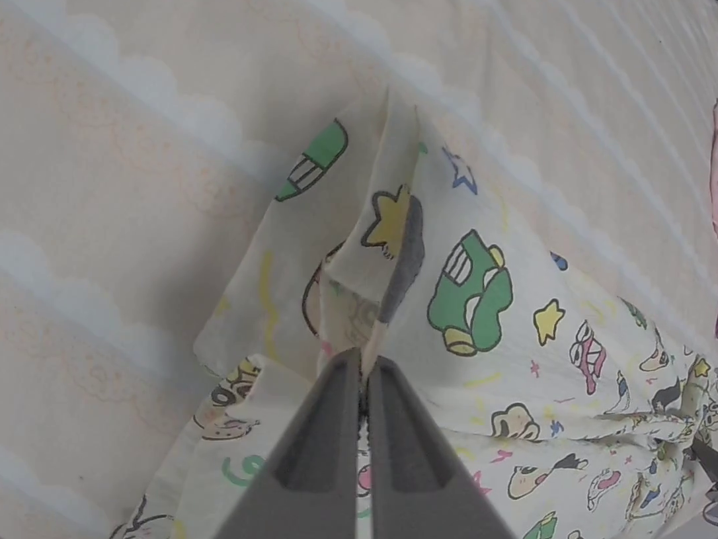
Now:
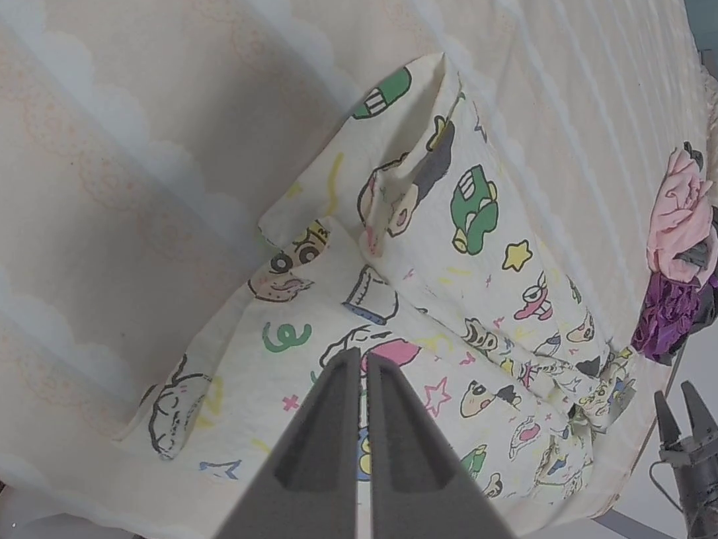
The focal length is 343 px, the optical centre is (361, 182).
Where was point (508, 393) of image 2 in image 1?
[569, 461]
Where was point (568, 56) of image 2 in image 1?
[568, 34]
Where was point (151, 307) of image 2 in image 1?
[101, 449]
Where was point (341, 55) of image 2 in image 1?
[252, 122]
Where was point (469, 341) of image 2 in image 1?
[499, 437]
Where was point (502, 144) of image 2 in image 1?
[505, 167]
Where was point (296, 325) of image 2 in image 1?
[263, 455]
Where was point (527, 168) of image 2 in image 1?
[547, 186]
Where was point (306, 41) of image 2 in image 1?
[203, 119]
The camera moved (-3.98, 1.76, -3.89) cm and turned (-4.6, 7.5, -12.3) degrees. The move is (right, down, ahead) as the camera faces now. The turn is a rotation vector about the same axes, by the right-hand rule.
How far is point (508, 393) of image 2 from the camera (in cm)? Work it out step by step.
Same point in image 1: (569, 461)
Lens distortion: too large to triangulate
Depth ≈ 20.3 cm
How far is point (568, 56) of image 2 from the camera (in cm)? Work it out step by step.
Same point in image 1: (568, 34)
Lens distortion: too large to triangulate
Depth ≈ 26.8 cm
